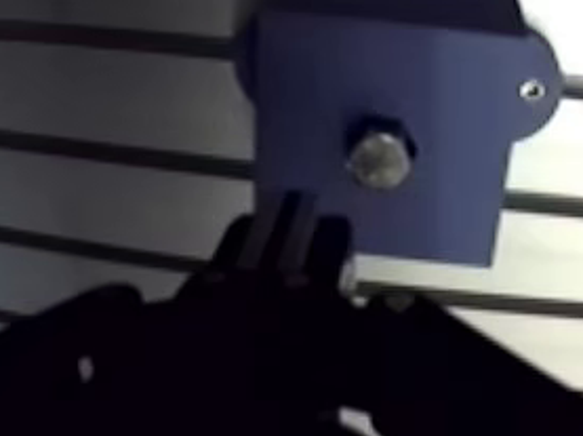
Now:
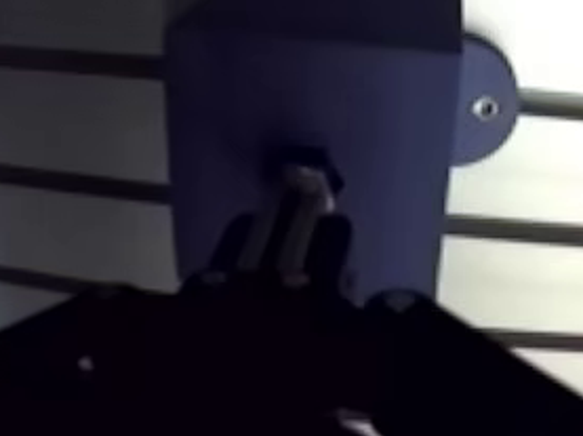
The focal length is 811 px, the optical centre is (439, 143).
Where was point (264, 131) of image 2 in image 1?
[347, 103]
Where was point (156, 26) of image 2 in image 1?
[228, 9]
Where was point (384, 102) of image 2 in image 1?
[457, 78]
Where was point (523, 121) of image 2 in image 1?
[564, 103]
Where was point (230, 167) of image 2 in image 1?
[314, 135]
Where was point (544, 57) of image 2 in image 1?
out of view
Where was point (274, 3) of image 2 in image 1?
out of view
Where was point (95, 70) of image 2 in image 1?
[164, 49]
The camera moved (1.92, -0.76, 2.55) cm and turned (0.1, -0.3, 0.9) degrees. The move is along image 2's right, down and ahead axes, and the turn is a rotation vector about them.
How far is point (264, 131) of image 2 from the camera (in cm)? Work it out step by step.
Match in image 1: (347, 103)
Lens distortion: small
Without the rotation = (347, 103) rotated by (-0.1, 0.3, -0.9) degrees = (351, 106)
Disparity in x = 351 - 264 = 87 px
Pixels from centre = 351 - 439 = -88 px
Depth = (focal length * move right - pixels from centre * move ahead) / disparity = (811 * 1.92 - (-88) * 2.55) / 87 = (1557.12 - (-224.4)) / 87 = 1781.52 / 87 = 20.5 cm
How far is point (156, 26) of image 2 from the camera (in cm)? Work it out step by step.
Match in image 1: (228, 9)
Lens distortion: too large to triangulate
Depth ~ 26.1 cm
